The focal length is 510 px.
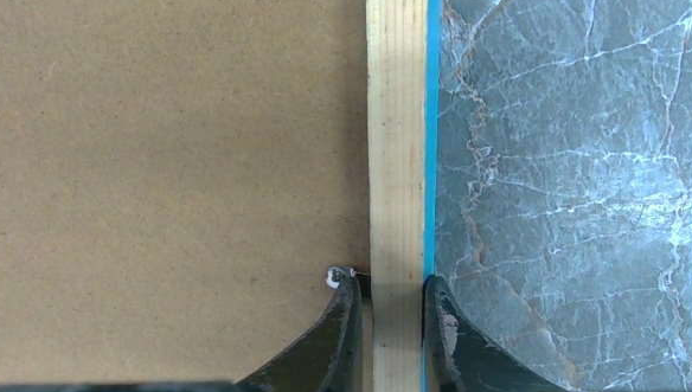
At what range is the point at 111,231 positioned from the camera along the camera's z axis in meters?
0.170

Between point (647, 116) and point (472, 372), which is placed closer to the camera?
point (472, 372)

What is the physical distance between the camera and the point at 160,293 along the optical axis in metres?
0.173

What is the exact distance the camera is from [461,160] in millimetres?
141

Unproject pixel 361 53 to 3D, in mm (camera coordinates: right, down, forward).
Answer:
(5, -37, 138)

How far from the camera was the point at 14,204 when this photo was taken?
0.175 meters

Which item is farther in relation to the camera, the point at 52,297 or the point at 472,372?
the point at 52,297

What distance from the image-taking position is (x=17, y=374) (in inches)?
7.84

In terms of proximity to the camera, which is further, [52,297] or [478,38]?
[52,297]

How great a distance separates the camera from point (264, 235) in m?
0.159

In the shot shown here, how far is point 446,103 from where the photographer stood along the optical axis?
0.138 metres

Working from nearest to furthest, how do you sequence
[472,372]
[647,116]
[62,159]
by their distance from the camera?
1. [472,372]
2. [647,116]
3. [62,159]

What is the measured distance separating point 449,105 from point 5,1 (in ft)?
0.415

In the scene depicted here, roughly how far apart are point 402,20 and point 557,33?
0.039 meters

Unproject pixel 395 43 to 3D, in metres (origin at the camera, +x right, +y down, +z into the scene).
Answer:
(0.012, -0.037, 0.128)

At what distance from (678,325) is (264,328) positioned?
12.6cm

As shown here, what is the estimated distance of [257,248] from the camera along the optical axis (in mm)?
160

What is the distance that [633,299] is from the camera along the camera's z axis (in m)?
0.137

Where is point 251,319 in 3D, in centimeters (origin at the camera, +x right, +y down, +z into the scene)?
(-3.0, 4.0, 16.8)

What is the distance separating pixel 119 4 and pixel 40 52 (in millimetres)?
29

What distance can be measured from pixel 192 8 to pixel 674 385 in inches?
6.90

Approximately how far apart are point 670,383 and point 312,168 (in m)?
0.124

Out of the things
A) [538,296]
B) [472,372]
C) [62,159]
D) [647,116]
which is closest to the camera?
[472,372]
